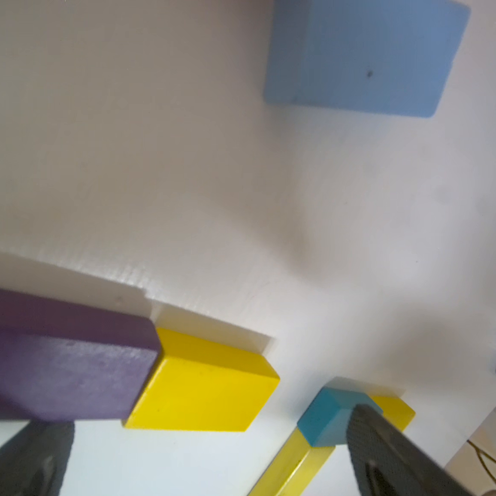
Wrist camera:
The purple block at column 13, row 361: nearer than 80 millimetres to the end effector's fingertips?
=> Yes.
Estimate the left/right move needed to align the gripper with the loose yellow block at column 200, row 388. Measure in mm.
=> Left: 4 millimetres.
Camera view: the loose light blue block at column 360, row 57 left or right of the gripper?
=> Right.
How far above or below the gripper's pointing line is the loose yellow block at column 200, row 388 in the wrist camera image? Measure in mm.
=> Up: 3 millimetres.
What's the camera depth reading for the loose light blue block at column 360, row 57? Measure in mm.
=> Around 75 millimetres.
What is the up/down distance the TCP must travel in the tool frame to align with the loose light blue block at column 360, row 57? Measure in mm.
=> Up: 98 millimetres.
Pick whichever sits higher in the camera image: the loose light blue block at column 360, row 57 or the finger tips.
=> The loose light blue block at column 360, row 57.
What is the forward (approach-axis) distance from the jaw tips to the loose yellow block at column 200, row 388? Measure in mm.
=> Around 9 millimetres.
